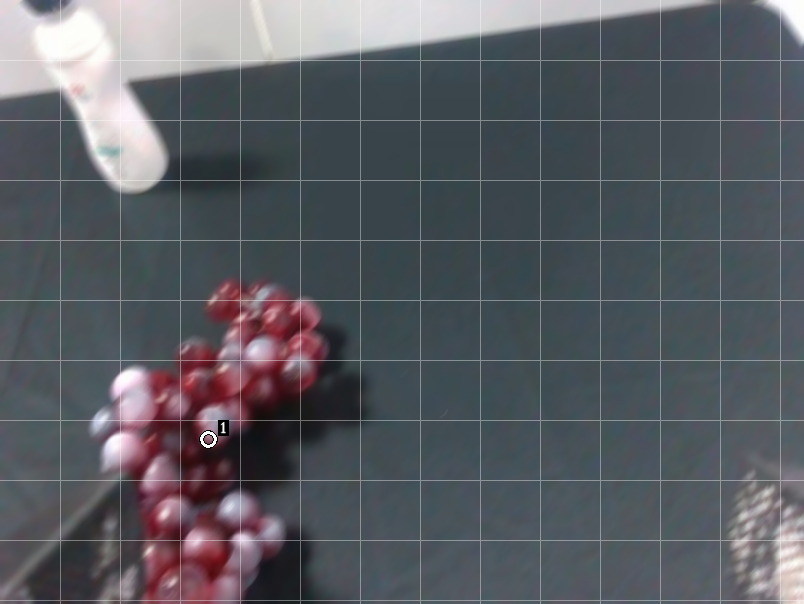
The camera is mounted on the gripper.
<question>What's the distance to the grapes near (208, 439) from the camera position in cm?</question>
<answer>37.6 centimetres</answer>
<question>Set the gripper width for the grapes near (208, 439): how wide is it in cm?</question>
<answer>1.8 centimetres</answer>
